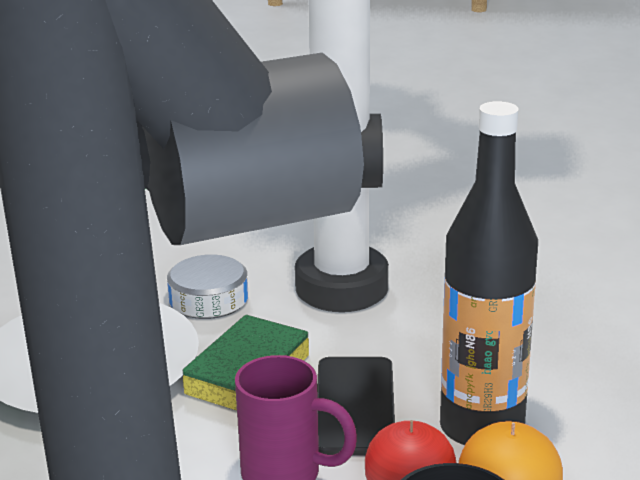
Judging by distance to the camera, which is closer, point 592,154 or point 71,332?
point 71,332

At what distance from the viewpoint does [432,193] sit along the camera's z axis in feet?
4.968

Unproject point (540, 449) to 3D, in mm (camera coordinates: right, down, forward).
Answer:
(170, 162, 933)

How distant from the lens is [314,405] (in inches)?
38.44

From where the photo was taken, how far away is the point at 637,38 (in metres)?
2.047

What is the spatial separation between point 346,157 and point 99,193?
0.146 metres

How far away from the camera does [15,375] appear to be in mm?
1151

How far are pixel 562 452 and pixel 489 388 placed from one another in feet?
0.299

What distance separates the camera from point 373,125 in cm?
119.7

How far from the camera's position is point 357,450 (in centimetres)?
104.0

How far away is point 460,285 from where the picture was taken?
0.989 meters

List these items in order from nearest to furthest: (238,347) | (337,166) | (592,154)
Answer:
(337,166) → (238,347) → (592,154)

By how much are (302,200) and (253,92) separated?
0.069 meters

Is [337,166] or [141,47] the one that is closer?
[141,47]

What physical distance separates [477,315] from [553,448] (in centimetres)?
12.3

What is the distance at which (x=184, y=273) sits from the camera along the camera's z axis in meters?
1.268

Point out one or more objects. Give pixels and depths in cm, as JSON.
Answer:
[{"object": "sponge", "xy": [237, 350], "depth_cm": 114.5}, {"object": "can", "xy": [207, 286], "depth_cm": 124.2}]

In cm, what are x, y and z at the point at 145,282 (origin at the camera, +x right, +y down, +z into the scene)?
(-9.5, 2.3, 65.8)
